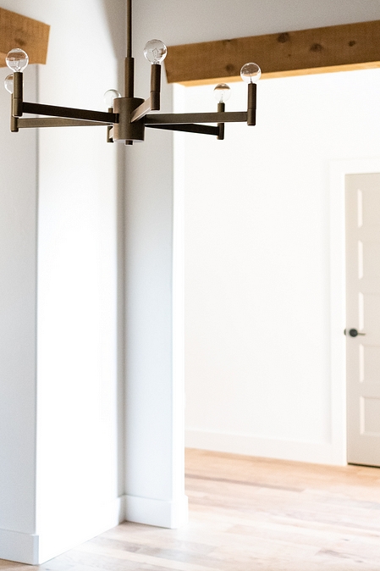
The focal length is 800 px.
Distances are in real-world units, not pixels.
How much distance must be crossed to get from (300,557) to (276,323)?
2244 mm

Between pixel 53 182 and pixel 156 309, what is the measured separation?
905 mm

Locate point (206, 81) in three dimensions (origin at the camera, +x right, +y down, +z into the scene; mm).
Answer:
(83, -1051, 4139)

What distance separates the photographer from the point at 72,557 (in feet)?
12.5

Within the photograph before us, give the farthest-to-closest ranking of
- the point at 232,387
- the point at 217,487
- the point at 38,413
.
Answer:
the point at 232,387, the point at 217,487, the point at 38,413

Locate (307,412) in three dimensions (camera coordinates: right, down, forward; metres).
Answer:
(0.84, 0.90, 5.70)

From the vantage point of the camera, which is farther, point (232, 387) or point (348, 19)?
point (232, 387)

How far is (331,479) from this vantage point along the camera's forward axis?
522cm

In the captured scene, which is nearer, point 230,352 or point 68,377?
point 68,377

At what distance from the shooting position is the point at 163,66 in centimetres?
413

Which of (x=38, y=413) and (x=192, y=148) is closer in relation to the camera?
(x=38, y=413)

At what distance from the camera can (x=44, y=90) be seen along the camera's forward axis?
148 inches

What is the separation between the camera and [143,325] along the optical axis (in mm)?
4309

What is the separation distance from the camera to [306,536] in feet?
13.5

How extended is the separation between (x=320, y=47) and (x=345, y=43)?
0.41 feet

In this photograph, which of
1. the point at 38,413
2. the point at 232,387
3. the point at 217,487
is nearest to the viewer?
the point at 38,413

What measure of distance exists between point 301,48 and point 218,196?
226 centimetres

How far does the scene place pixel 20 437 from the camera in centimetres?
375

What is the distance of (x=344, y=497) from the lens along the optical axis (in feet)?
15.8

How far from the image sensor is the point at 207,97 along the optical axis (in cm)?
594

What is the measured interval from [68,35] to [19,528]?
2.36 metres

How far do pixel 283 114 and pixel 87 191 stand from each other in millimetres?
2207

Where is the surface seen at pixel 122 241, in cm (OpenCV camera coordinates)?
(-36, -23, 433)
